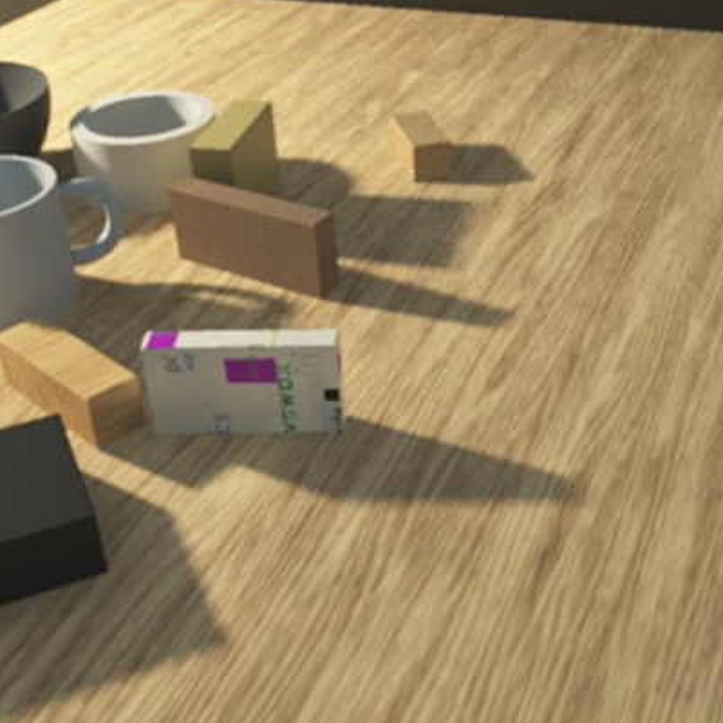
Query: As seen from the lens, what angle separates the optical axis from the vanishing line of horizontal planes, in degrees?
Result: 33
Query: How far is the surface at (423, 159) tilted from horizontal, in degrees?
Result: 90
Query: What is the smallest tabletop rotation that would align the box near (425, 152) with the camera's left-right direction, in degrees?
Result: 77
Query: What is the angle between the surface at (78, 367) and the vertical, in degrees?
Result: 90
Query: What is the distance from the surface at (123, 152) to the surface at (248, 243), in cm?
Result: 12.9
